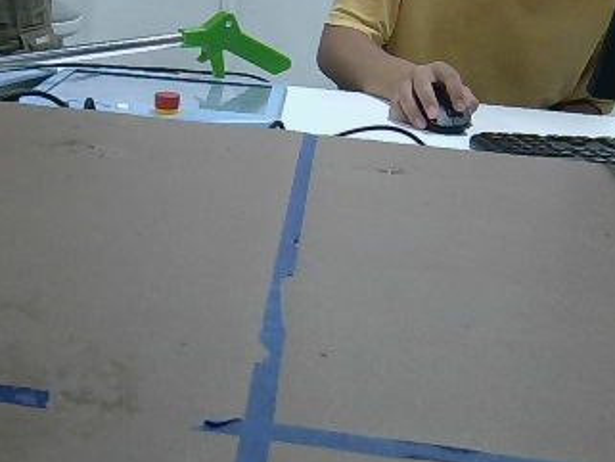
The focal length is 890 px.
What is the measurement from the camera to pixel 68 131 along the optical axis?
60.4 cm

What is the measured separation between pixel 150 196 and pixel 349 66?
3.036 ft

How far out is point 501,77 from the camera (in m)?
1.500

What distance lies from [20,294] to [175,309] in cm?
6.6

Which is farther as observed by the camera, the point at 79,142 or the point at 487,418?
the point at 79,142

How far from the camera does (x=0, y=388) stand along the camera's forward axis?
0.293 meters

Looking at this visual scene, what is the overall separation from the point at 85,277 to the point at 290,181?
195mm

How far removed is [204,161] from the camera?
57.1cm

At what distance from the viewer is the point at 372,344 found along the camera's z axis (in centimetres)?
36.0

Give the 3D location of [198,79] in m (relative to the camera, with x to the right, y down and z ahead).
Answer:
(-0.143, -0.198, 1.160)

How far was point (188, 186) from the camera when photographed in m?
0.518

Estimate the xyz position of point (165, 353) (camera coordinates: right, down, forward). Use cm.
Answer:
(-5.4, 4.7, 33.1)

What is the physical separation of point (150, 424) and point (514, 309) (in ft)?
0.630

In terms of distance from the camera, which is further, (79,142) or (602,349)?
(79,142)

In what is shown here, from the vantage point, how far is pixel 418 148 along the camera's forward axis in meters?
0.655

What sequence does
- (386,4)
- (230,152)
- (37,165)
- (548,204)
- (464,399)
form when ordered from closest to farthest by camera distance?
(464,399)
(37,165)
(548,204)
(230,152)
(386,4)

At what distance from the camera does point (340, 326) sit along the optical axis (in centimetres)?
37.1

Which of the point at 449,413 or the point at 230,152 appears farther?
the point at 230,152

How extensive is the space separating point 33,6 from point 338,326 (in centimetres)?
147.1

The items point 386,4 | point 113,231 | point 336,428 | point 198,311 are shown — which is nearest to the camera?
point 336,428

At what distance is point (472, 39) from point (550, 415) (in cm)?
121.2

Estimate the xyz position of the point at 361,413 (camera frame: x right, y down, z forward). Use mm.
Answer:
(19, 63, 310)

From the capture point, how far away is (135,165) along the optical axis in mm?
546
